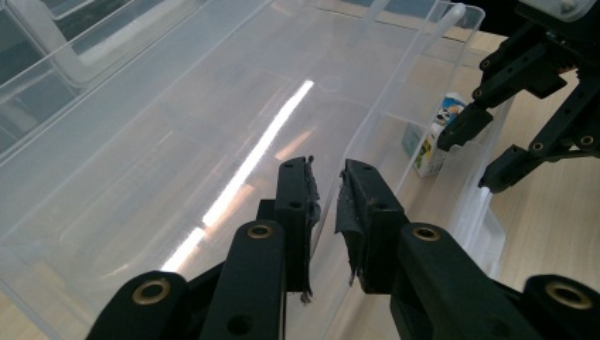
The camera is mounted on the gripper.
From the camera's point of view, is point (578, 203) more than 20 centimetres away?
yes
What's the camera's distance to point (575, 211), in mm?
280 millimetres, roughly.
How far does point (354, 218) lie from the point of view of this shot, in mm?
Maybe 85 millimetres.
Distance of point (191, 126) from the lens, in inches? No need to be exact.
That's 14 inches.
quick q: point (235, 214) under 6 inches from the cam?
no
